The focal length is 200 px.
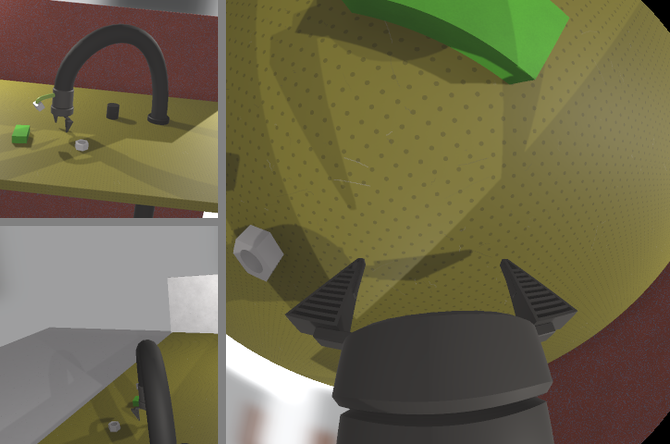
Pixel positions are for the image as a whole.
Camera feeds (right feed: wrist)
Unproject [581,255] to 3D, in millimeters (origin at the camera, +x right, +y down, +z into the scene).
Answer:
(130, 32, 158)

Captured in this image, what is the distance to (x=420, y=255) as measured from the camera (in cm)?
13.0

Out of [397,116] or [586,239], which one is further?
[586,239]

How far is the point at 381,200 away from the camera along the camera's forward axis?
0.10 m

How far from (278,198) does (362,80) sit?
0.296 ft

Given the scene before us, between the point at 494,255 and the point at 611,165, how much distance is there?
0.12 meters

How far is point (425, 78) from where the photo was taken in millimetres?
75

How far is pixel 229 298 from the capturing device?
146 mm

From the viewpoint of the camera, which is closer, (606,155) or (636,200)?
(606,155)

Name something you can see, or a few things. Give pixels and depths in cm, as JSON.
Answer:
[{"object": "nut", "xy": [261, 249], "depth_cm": 9.1}]

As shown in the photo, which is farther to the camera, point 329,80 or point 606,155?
point 606,155

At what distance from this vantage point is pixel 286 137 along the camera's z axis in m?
0.07

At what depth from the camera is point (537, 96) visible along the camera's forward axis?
84 mm

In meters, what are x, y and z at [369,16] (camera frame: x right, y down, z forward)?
(-0.031, -0.099, 0.050)

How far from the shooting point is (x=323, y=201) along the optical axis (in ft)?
0.33

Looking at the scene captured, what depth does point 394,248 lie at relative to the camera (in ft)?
0.41

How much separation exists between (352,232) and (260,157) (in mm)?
80

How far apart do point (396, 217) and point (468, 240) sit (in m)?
0.05
